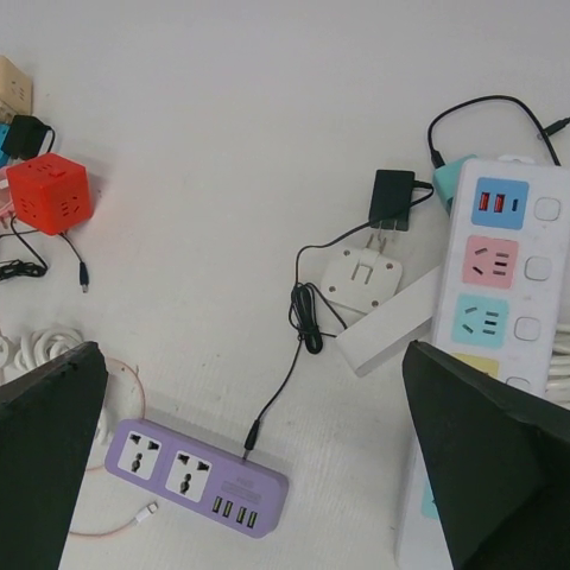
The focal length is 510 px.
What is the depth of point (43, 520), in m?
0.106
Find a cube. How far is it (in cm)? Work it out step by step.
Location: (48, 181)
Edges: (39, 157), (64, 231)
Size in the image = √((64 − 39)² + (231 − 157)²) = 78 px
Real size ≈ 8.0 cm
Depth = focal length × real size / size in the image = 510 × 8.0 / 78 = 52.3 cm
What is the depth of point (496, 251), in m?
0.351
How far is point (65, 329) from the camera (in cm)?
51.7
